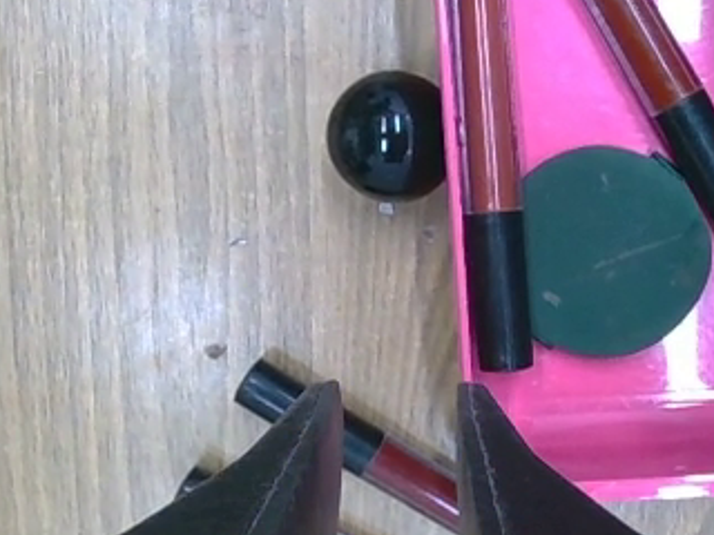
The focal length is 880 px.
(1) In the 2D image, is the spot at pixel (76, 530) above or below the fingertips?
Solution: below
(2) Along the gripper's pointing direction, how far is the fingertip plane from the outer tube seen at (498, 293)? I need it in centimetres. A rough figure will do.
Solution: 5 cm
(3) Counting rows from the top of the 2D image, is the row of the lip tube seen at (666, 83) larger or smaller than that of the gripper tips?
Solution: smaller
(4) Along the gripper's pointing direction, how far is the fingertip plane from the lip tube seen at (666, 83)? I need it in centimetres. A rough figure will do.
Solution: 9 cm
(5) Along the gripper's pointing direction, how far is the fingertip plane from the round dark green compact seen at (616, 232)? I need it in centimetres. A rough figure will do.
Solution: 7 cm
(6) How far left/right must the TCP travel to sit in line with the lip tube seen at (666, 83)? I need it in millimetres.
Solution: right by 61 mm
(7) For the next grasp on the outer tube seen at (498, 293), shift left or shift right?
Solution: right
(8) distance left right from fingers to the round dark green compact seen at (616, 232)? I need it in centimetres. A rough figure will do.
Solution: right by 5 cm
